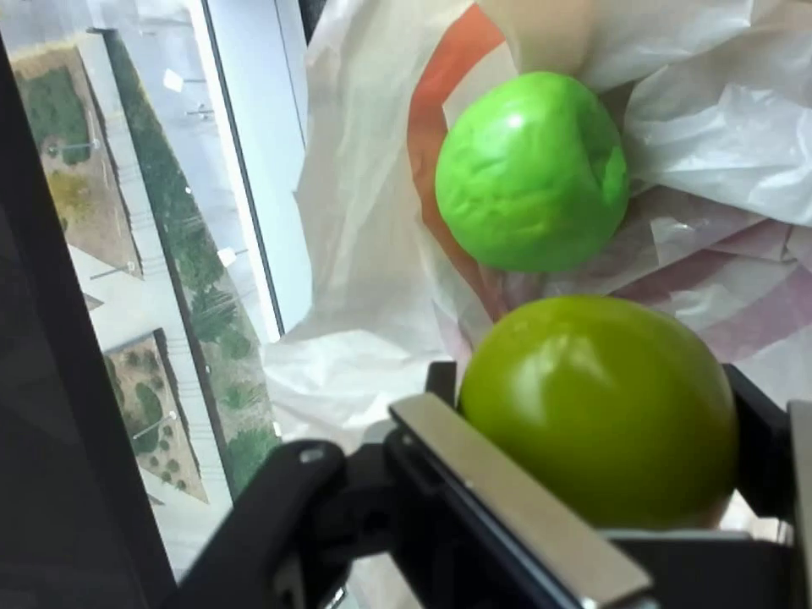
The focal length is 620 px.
the red-striped white plastic bag vs the olive-green round fruit at pixel column 600, row 398 nearer camera	the olive-green round fruit
depth of the bright-green apple-like fruit at pixel column 532, row 174	21 centimeters
the bright-green apple-like fruit at pixel column 532, row 174 width estimate	7 centimeters
